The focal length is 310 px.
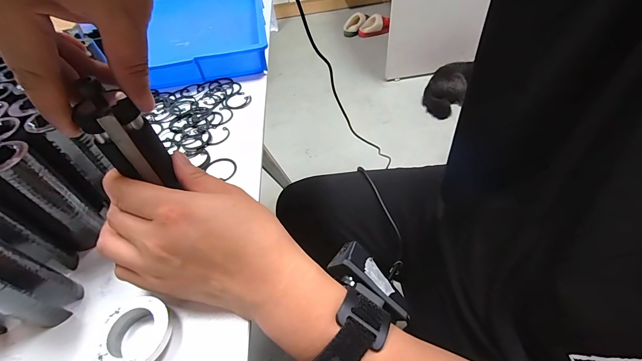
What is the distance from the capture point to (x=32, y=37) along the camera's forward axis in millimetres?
146

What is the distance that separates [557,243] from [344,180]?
0.391m

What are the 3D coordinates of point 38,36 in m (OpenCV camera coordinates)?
(-0.136, -0.069, 0.147)

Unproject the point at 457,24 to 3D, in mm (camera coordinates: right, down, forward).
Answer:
(641, -735, 1431)

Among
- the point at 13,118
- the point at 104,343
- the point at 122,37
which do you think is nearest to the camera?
the point at 122,37

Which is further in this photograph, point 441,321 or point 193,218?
point 441,321

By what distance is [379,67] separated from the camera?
5.647 feet

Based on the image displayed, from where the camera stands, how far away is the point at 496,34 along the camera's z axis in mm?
235

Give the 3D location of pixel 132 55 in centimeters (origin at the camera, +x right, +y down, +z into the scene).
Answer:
(-11.1, -7.4, 18.0)

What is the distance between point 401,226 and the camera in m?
0.444

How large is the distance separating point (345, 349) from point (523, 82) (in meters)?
0.220

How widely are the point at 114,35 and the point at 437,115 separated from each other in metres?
1.451

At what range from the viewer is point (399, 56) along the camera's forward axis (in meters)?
1.529

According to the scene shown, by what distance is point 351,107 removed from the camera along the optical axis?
5.034 ft

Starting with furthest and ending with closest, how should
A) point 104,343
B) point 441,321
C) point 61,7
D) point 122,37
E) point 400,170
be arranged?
point 400,170, point 441,321, point 104,343, point 122,37, point 61,7

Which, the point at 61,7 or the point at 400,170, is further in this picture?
the point at 400,170

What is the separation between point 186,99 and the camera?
42.5cm

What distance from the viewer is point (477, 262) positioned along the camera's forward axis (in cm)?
29.6

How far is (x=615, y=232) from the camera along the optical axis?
0.563 feet

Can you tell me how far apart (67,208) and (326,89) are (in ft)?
4.724

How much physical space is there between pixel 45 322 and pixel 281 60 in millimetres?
1733

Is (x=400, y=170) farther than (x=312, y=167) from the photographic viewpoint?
No

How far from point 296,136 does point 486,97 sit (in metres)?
1.229
